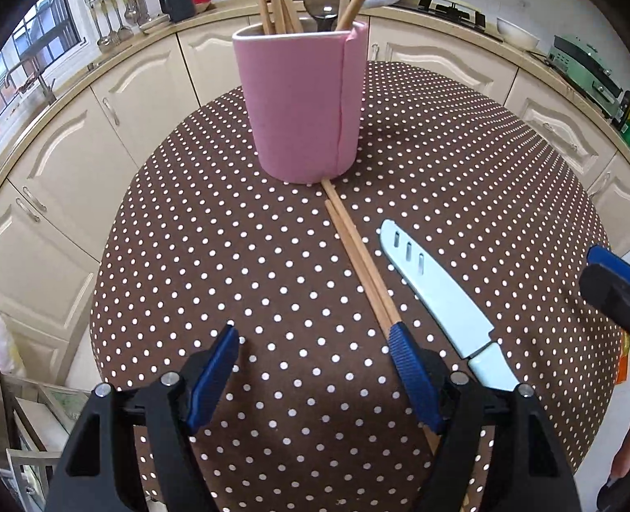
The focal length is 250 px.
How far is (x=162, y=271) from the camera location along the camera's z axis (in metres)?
0.145

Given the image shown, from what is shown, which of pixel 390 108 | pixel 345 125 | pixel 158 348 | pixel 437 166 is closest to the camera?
pixel 158 348

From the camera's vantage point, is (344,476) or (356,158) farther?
(356,158)

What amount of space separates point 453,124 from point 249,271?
0.255 meters

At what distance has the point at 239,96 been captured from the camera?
0.251m

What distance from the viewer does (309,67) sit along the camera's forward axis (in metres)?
0.099

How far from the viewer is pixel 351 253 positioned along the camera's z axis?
5.72 inches

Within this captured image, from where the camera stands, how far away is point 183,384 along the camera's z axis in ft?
0.230

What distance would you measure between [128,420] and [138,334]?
84mm

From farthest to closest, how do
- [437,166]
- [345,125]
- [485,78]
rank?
[485,78] → [437,166] → [345,125]

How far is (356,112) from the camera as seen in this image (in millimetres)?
144

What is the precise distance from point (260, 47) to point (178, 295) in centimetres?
14.5

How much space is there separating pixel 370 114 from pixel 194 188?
0.179 metres

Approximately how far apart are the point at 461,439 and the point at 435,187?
17.0cm

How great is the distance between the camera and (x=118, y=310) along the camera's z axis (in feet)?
0.431

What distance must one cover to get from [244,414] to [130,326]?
93mm

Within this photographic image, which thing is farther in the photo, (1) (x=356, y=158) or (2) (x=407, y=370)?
(1) (x=356, y=158)

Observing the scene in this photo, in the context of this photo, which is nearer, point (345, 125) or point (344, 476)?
point (344, 476)

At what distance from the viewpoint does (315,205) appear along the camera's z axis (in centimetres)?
16.5

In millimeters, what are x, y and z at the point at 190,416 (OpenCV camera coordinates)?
(-38, 49, 59)

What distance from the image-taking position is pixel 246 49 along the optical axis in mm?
92

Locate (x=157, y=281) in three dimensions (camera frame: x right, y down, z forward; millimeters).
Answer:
(-103, 16, 141)

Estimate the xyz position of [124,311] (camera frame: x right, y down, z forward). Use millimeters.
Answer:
(-128, 36, 131)
